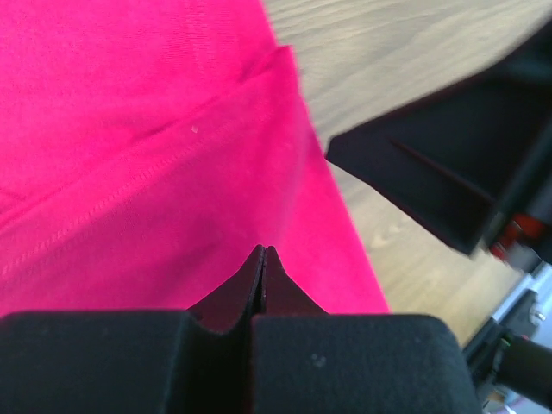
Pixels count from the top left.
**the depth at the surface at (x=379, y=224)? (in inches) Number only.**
9.9

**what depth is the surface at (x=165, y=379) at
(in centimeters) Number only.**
3.2

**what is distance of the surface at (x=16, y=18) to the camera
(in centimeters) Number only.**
12.1

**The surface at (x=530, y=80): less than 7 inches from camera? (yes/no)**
yes

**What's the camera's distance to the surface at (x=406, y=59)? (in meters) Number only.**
0.241

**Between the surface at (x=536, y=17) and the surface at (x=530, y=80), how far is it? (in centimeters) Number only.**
33.7

